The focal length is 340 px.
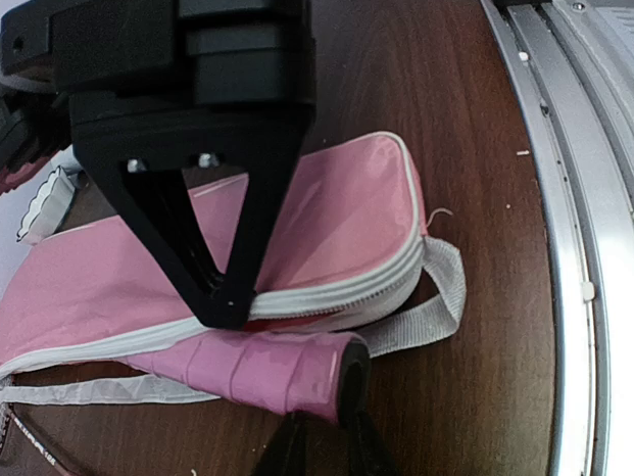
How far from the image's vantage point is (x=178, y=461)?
14.5 centimetres

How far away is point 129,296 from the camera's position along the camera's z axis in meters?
0.193

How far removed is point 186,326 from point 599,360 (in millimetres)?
158

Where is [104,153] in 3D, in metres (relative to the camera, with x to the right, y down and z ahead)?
(-0.055, -0.022, 0.076)

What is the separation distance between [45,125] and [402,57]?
229 mm

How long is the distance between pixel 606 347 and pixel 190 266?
14.9 cm

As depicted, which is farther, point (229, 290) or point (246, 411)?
point (246, 411)

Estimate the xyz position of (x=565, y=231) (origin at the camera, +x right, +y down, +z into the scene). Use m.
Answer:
(0.103, -0.004, 0.117)

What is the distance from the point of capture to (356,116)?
213 millimetres

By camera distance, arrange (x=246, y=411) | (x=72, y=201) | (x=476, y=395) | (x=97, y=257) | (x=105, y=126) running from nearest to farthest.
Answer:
(x=105, y=126)
(x=476, y=395)
(x=246, y=411)
(x=97, y=257)
(x=72, y=201)

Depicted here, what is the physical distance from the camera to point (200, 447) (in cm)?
14.4

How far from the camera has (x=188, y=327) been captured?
0.126 m

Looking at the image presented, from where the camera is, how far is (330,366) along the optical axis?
0.092 metres

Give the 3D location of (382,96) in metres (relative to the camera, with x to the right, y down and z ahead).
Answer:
(0.043, -0.094, 0.213)

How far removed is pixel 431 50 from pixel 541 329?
0.204 m

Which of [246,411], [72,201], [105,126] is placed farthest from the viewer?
[72,201]

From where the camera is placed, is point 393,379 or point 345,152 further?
point 345,152

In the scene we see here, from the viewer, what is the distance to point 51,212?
40.1cm

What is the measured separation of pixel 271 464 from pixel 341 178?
11.6 centimetres

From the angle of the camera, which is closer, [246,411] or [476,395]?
[476,395]

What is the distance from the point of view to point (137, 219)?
3.53 inches

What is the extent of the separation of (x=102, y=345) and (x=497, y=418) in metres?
0.180

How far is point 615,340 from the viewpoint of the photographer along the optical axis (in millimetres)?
88
